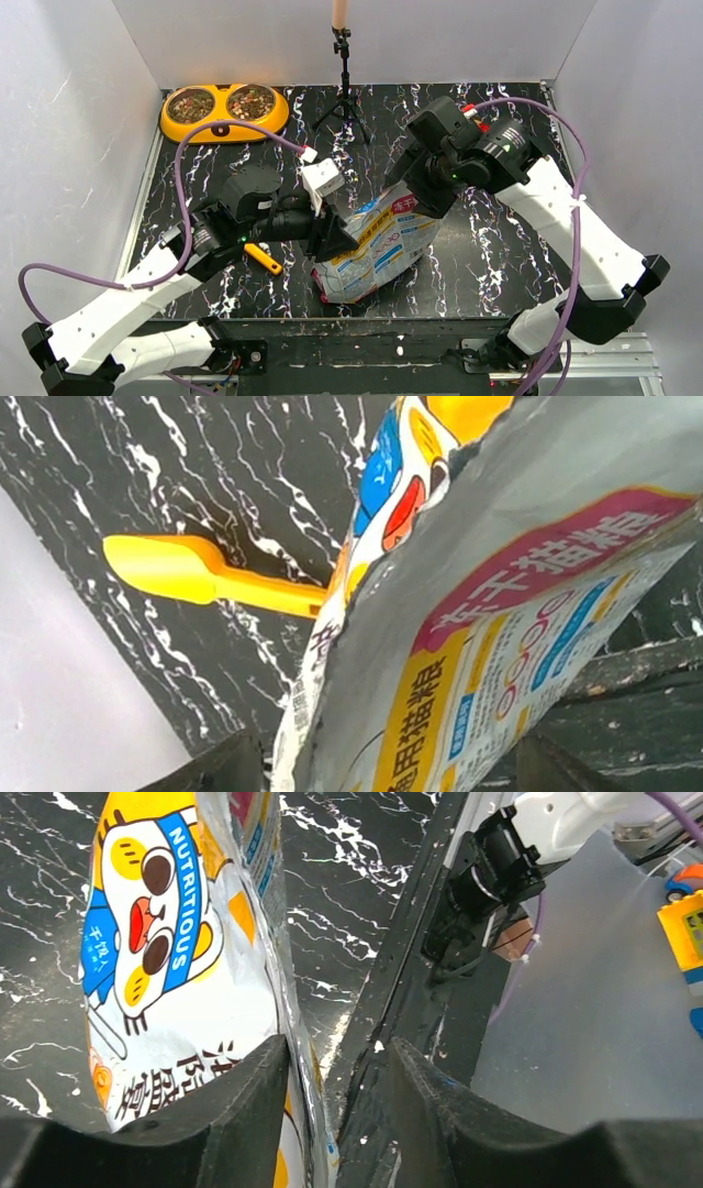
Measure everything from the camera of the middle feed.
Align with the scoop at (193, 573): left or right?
left
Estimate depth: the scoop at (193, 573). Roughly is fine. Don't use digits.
five hundred twenty millimetres
